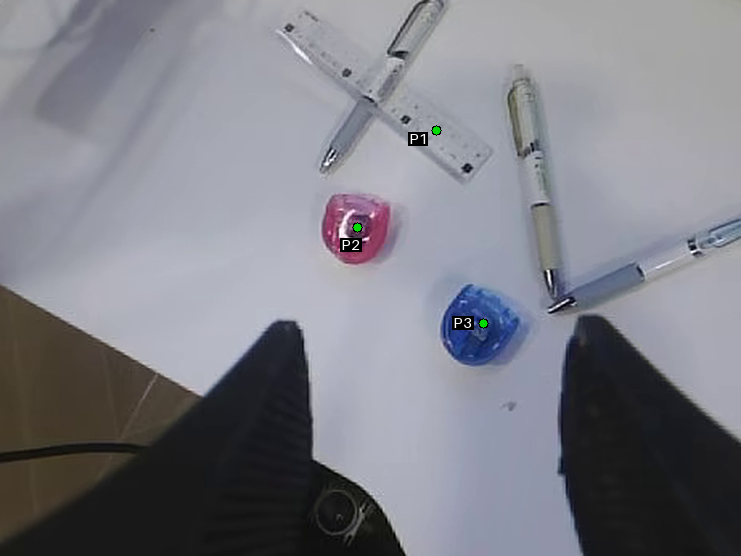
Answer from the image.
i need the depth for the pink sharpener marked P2 About 18.1 inches.
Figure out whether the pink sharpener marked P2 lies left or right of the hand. Left.
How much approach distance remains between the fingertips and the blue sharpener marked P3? About 10.1 inches.
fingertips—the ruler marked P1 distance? About 14.8 inches.
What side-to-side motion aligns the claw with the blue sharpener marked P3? 1.3 inches to the right.
